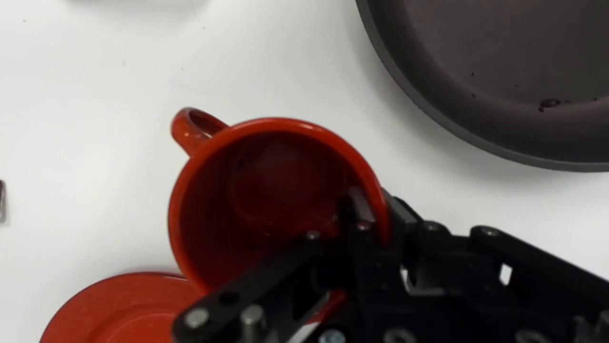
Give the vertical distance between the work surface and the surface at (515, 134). 1.8cm
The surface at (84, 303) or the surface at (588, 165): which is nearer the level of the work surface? the surface at (84, 303)
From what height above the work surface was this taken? 29.6cm
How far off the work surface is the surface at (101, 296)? 1.5cm
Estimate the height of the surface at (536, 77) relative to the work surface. 0.0cm
